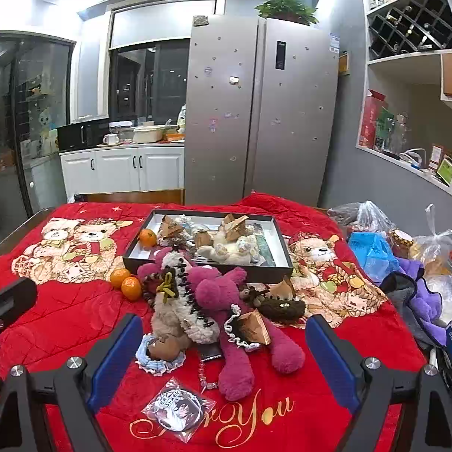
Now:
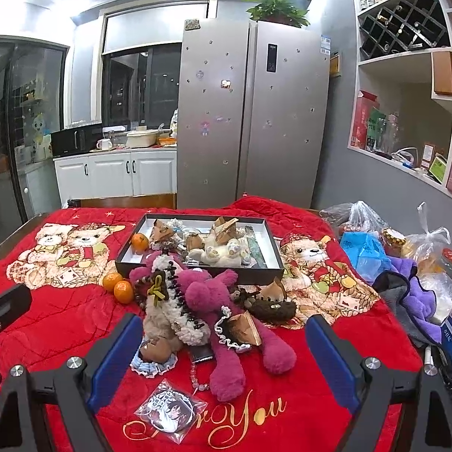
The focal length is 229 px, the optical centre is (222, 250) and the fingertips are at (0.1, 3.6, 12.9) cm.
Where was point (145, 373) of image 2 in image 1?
[152, 371]
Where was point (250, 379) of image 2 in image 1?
[258, 378]
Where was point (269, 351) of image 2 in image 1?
[278, 350]
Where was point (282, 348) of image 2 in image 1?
[291, 347]
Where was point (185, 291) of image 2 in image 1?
[196, 289]
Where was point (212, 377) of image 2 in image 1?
[221, 376]
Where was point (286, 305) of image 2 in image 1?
[295, 304]
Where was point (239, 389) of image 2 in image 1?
[248, 388]
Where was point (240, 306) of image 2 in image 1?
[249, 304]
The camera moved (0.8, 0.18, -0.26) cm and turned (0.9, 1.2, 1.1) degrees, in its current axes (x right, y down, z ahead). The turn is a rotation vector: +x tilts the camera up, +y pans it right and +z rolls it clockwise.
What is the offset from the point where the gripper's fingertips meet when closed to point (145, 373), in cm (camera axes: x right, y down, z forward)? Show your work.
Same point in image 1: (152, 371)
Lens distortion: too large to triangulate
Depth ≈ 24.9 cm
Right of the camera ≈ -9.9 cm
Down from the camera ≈ 15.6 cm
Offset = (right, down, depth) - fingertips = (-9.9, 15.6, 24.9) - (0.1, 3.6, 12.9) = (-10.0, 12.0, 12.0) cm
Between the fingers? no
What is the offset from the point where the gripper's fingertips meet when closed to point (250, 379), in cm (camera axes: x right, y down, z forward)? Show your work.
Same point in image 1: (258, 378)
Lens distortion: too large to triangulate
Depth ≈ 26.2 cm
Right of the camera ≈ 3.5 cm
Down from the camera ≈ 16.7 cm
Offset = (right, down, depth) - fingertips = (3.5, 16.7, 26.2) - (0.1, 3.6, 12.9) = (3.4, 13.1, 13.3) cm
Between the fingers? no
